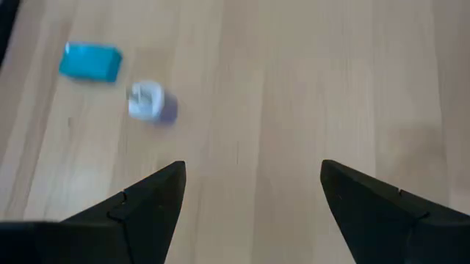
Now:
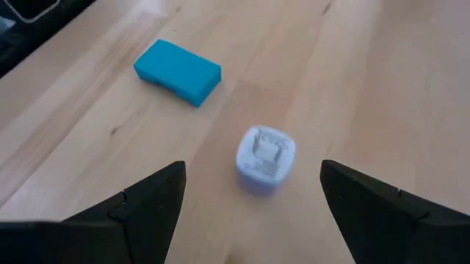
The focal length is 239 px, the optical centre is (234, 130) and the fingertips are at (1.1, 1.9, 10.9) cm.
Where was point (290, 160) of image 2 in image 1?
[158, 97]
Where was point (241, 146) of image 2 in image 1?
[130, 101]
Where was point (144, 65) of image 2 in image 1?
[66, 67]
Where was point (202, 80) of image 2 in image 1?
[105, 63]
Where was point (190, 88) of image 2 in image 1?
[100, 73]
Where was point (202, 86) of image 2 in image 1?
[107, 68]
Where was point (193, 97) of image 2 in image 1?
[105, 78]
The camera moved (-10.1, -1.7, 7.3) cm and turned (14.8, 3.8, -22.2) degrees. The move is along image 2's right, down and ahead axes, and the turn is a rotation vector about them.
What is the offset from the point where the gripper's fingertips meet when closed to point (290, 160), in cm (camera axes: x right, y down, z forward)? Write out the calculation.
Same point in image 1: (158, 97)
Lens distortion: small
With the camera's turn undone = (158, 97) rotated by (-14.8, -3.8, 22.2) degrees = (148, 128)
Parallax in x = 148 - 290 = -142 px
Pixels from centre = 148 - 234 = -86 px
Depth = (focal length × move right - pixels from centre × move ahead) / parallax = (239 × (-10.1) - (-86) × 7.3) / (-142) = (-2413.9 - (-627.8)) / (-142) = -1786.1 / (-142) = 12.6 cm
Right of the camera = (x - centre x) × depth / focal length = (290 - 234) × 12.6 / 239 = 3.0 cm
Down from the camera = (y - centre y) × depth / focal length = (160 - 130) × 12.6 / 239 = 1.6 cm
From the fingertips = (right, down, depth) - fingertips = (3.0, 1.6, 12.6) - (1.1, 1.9, 10.9) = (1.9, -0.3, 1.7) cm
Between the fingers? no
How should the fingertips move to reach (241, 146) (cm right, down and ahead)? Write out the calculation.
Same point in image 1: (130, 101)
Lens distortion: small
With the camera's turn undone = (130, 101) rotated by (-14.8, -3.8, 22.2) degrees = (120, 121)
Parallax in x = 120 - 241 = -121 px
Pixels from centre = 120 - 234 = -114 px
Depth = (focal length × move right - pixels from centre × move ahead) / parallax = (239 × (-10.1) - (-114) × 7.3) / (-121) = (-2413.9 - (-832.2)) / (-121) = -1581.7 / (-121) = 13.1 cm
Right of the camera = (x - centre x) × depth / focal length = (241 - 234) × 13.1 / 239 = 0.4 cm
Down from the camera = (y - centre y) × depth / focal length = (146 - 130) × 13.1 / 239 = 0.9 cm
From the fingertips = (right, down, depth) - fingertips = (0.4, 0.9, 13.1) - (1.1, 1.9, 10.9) = (-0.7, -1.0, 2.2) cm
Between the fingers? no
